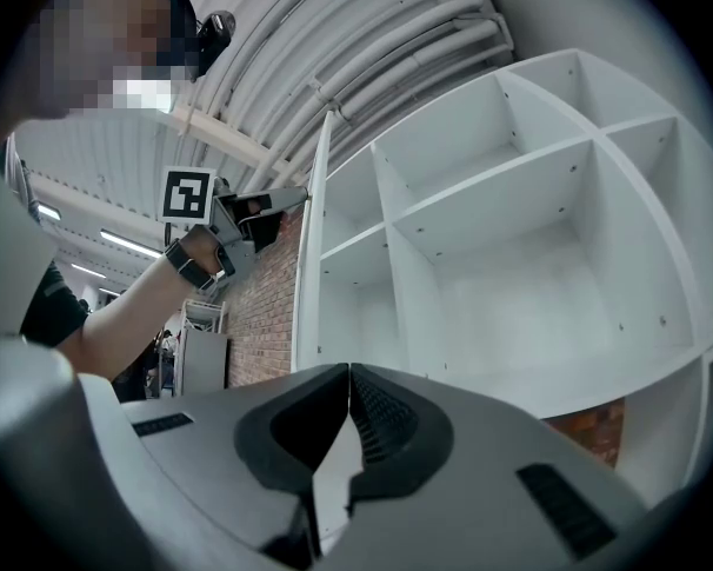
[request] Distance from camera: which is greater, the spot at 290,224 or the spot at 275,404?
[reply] spot at 290,224
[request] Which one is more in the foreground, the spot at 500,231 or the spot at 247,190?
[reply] spot at 500,231
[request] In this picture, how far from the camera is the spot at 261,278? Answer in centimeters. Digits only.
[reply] 160
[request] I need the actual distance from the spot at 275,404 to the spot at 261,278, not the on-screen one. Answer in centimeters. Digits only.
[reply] 178
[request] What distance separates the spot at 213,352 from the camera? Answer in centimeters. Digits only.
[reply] 168
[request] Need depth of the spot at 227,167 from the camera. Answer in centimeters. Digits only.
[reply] 129
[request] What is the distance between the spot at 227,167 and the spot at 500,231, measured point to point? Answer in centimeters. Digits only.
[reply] 212
